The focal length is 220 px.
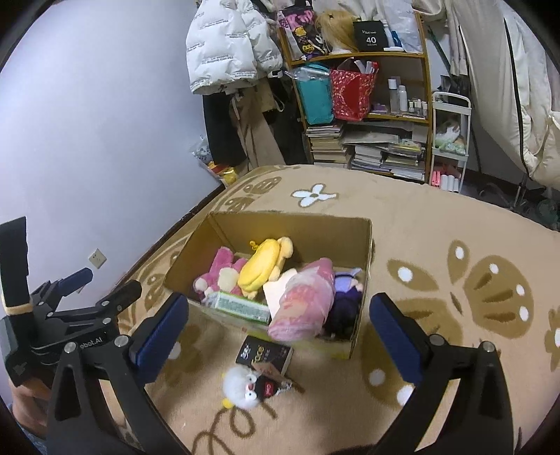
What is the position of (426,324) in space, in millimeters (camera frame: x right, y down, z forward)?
(200, 126, 224)

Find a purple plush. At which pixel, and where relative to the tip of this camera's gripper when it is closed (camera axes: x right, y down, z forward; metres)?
(345, 301), offset (0.063, 0.031, 0.067)

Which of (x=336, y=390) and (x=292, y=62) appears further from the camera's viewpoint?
(x=292, y=62)

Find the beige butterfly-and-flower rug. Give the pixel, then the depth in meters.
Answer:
(455, 280), 0.248 meters

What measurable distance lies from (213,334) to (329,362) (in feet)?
0.592

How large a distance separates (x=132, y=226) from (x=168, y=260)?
0.823 m

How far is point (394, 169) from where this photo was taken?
1.020 meters

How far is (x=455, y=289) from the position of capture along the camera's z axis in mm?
239

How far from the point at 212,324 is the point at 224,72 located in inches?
35.43

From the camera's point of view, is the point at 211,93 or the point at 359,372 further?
the point at 211,93

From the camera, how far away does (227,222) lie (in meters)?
0.333

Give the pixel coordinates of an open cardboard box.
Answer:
(364, 245)

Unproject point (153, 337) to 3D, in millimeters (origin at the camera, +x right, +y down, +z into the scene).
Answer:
(-50, 42, 68)

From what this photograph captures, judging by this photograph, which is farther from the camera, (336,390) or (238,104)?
(238,104)

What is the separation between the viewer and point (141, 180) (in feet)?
3.341

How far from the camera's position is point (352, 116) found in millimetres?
873

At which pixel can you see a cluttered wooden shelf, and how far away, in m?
[368, 105], 0.822 m

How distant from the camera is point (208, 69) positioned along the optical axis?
26.47 inches

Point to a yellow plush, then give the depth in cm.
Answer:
[261, 266], 28.0 cm

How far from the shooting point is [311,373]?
0.230 meters

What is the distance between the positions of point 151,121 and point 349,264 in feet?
4.060

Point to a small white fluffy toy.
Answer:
[242,385]

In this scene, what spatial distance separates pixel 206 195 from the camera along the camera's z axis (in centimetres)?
140.1
